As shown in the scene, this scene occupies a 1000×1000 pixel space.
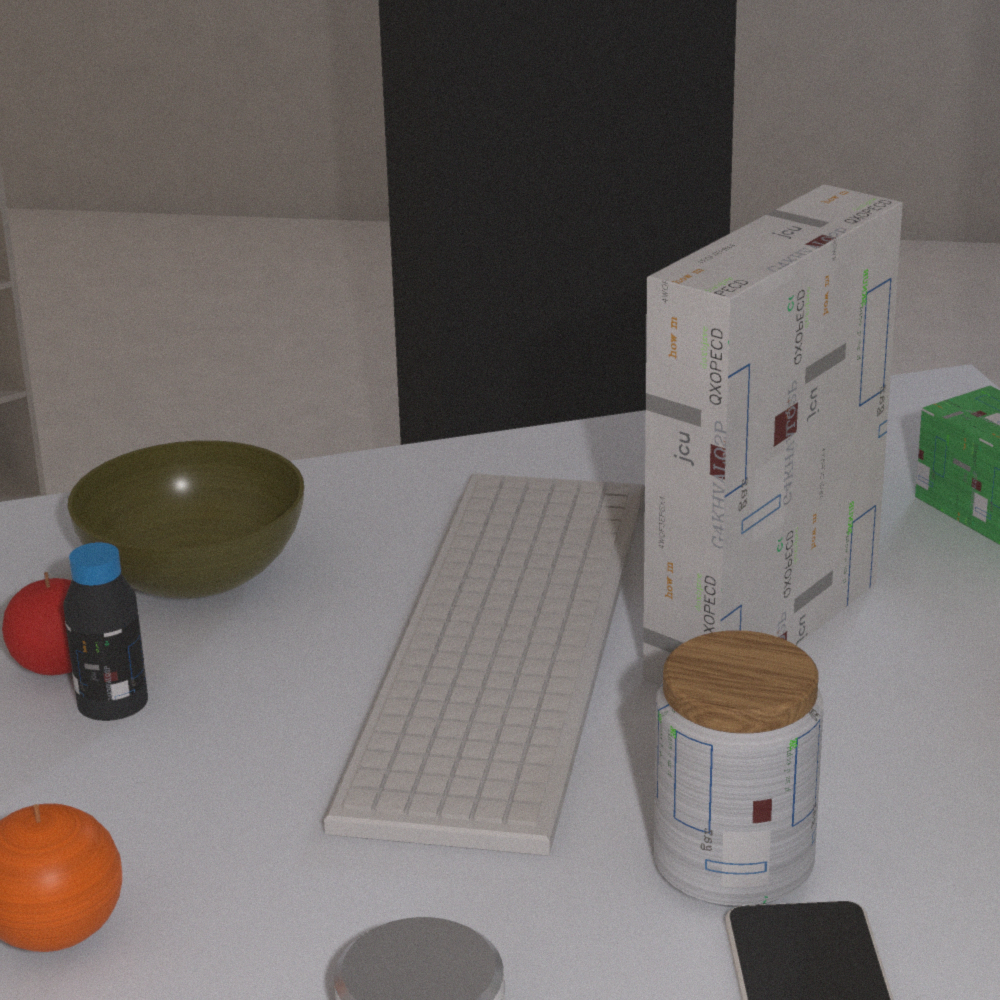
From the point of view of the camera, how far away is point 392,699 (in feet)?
4.313

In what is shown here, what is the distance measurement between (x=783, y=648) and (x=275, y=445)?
94.40 inches

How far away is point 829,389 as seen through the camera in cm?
132.3

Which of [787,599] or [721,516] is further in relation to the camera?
[787,599]

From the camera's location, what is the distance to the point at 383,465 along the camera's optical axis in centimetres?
163.4

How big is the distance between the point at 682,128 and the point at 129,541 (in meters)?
1.060

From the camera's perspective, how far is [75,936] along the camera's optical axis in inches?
43.82

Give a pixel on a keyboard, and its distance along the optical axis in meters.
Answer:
(494,670), 1.341 meters

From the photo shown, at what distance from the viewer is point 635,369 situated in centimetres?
247.6

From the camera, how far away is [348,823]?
121.3 centimetres

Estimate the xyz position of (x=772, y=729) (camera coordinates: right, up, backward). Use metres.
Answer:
(0.141, -0.119, -1.102)

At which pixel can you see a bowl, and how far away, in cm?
[190, 513], 153.5 cm

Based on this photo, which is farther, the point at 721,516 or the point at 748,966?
the point at 721,516

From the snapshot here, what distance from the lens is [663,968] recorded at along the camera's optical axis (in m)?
1.114

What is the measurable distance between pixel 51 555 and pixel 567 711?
43.1cm

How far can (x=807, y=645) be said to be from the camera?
1.391 m

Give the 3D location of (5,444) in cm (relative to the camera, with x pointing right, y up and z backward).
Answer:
(-70.5, 7.9, -303.9)

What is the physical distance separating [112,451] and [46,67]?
4.008 ft

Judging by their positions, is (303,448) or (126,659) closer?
(126,659)
